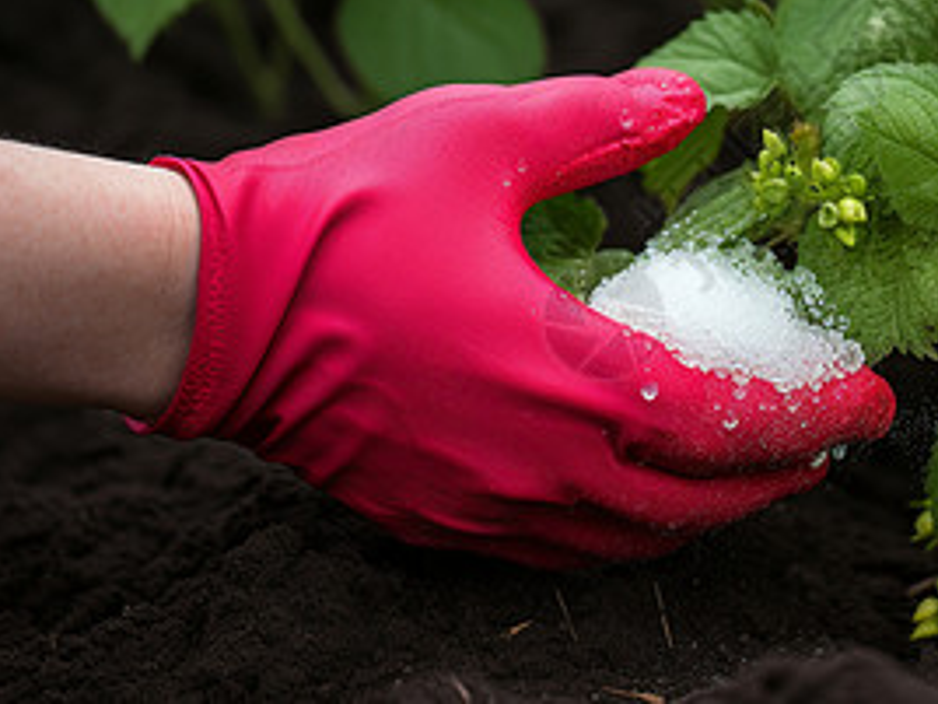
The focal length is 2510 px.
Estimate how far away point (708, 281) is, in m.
0.650
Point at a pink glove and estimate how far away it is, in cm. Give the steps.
Location: (477, 337)
Edges: (155, 162), (820, 478)
Size in pixels = √((820 − 155)² + (478 − 162)²) = 736 px
True size ≈ 18.8 cm
Depth = focal length × true size ÷ size in pixels = 2510 × 18.8 ÷ 736 = 64.1 cm
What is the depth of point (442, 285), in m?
0.631
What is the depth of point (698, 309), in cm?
64.7
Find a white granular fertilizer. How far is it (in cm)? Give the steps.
Location: (729, 316)
Edges: (603, 281), (862, 359)
Size in pixels = √((862 − 603)² + (359 − 281)²) = 270 px
True size ≈ 7.0 cm
Depth = focal length × true size ÷ size in pixels = 2510 × 7.0 ÷ 270 = 65.1 cm
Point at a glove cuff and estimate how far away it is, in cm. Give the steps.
Location: (208, 323)
Edges: (201, 436), (204, 166)
Size in pixels = √((204 − 201)² + (436 − 166)²) = 270 px
True size ≈ 6.9 cm
Depth = focal length × true size ÷ size in pixels = 2510 × 6.9 ÷ 270 = 64.1 cm
